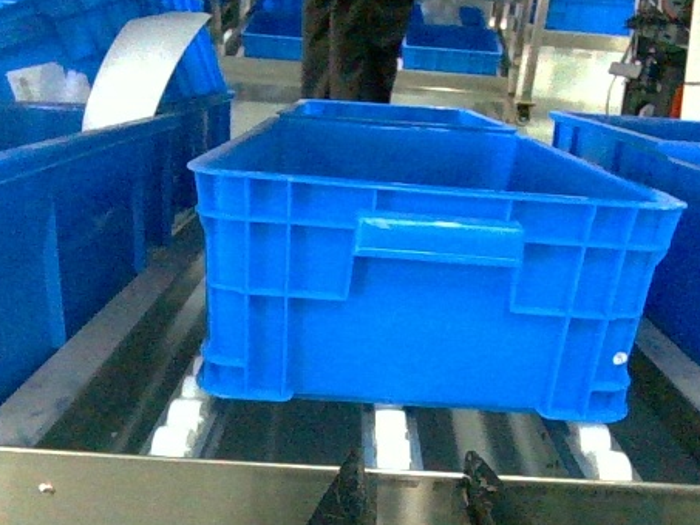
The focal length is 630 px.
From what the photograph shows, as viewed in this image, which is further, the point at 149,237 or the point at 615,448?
the point at 149,237

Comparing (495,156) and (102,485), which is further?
(495,156)

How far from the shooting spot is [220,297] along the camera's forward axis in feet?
1.383

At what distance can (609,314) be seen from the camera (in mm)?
409

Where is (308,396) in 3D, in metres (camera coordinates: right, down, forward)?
(-0.030, 0.097, 0.444)

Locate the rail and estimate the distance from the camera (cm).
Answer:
[87,497], 35.7 cm

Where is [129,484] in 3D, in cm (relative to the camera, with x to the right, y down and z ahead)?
(-12.8, 12.9, 35.5)

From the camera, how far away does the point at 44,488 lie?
35.2 cm

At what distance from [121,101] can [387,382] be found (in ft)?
1.525

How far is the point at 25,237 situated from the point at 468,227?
28.6 cm

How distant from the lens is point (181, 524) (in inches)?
14.31

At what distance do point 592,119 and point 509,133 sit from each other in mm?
157

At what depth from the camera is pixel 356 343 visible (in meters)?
0.428

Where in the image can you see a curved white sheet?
[141,65]

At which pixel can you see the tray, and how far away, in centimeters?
[434,304], 41.6 centimeters

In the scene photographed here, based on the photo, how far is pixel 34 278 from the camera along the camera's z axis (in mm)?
432

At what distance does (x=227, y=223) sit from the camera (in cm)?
40.0

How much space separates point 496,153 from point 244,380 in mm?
508

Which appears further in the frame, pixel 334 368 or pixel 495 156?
pixel 495 156

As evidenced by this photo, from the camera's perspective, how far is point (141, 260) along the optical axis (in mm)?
637
